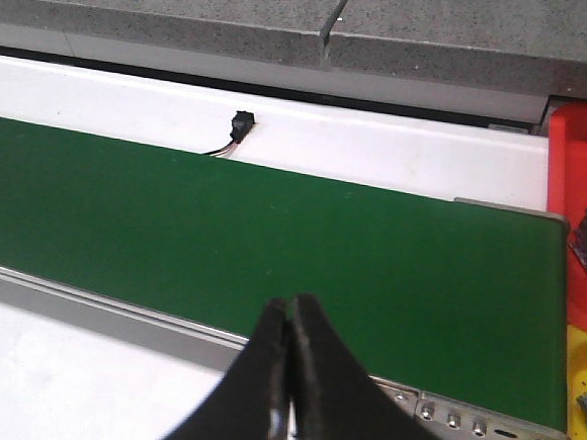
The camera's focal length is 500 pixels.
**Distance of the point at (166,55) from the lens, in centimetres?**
60.5 centimetres

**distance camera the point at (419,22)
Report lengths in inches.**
19.4 inches

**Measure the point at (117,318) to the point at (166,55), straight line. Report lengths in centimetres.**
34.3 centimetres

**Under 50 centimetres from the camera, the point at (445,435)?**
Yes

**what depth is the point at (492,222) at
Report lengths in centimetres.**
36.1 centimetres

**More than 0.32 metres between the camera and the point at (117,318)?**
Yes

